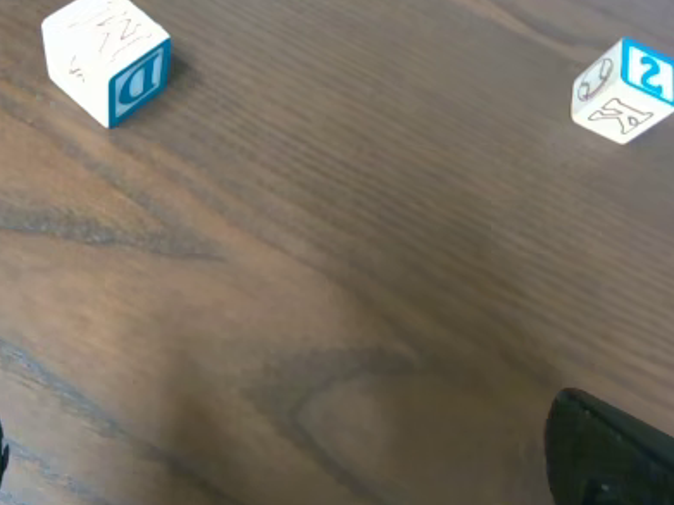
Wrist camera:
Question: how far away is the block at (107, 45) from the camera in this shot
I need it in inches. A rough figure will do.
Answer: 7

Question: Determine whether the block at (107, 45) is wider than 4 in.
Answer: No

